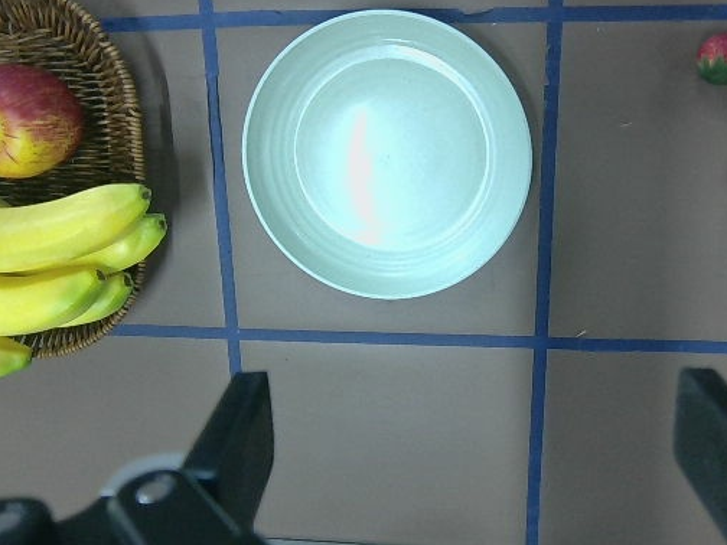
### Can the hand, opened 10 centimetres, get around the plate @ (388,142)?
nope

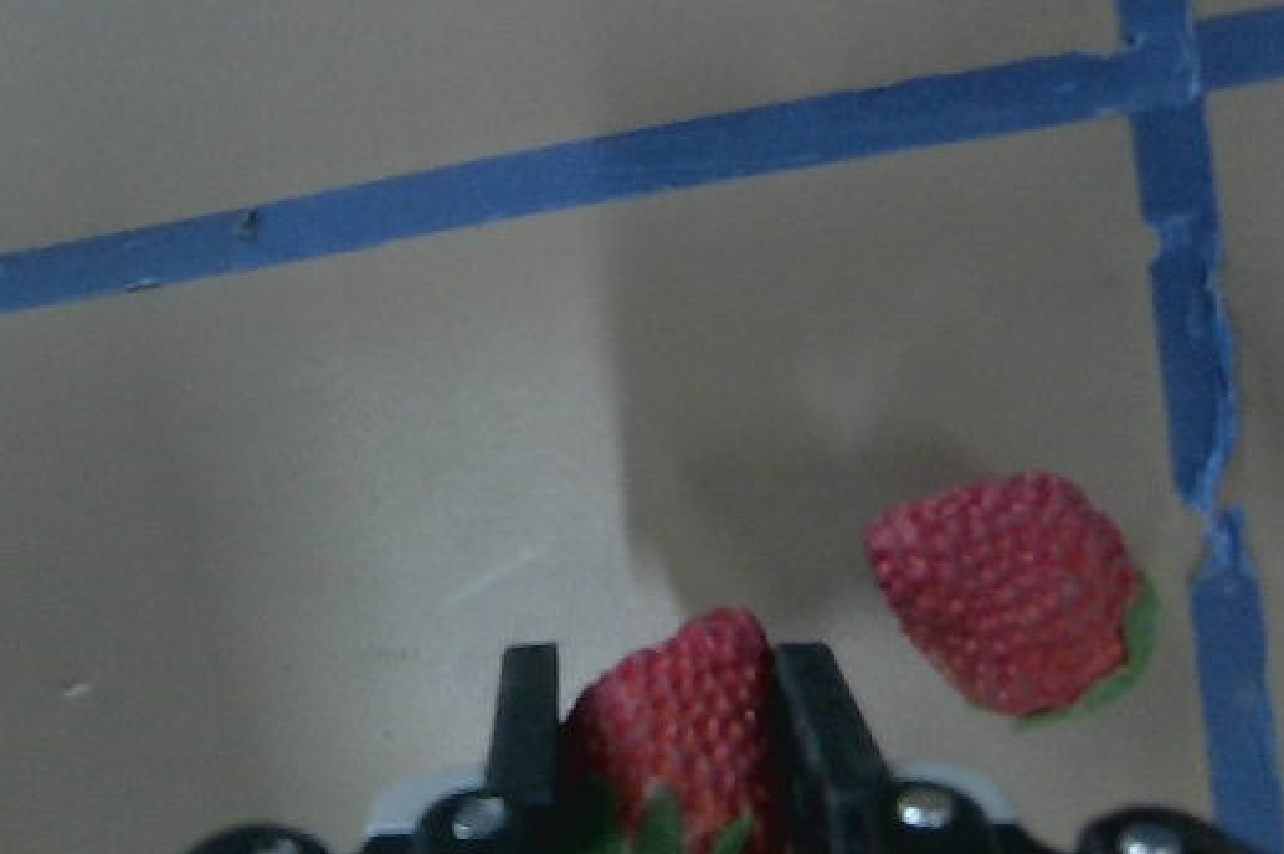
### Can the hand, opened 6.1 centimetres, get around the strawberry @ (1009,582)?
yep

